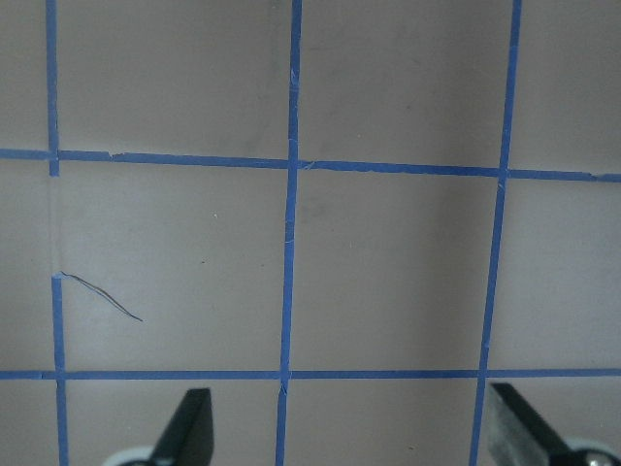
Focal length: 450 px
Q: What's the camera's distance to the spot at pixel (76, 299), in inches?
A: 19.2in.
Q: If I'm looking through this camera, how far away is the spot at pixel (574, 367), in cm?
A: 55.8cm.
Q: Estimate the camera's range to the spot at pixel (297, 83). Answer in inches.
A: 18.8in.
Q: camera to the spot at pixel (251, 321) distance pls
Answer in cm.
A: 50.9cm.
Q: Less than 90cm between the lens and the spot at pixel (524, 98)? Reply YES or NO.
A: YES.
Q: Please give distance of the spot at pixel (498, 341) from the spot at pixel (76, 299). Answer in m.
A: 0.485m.
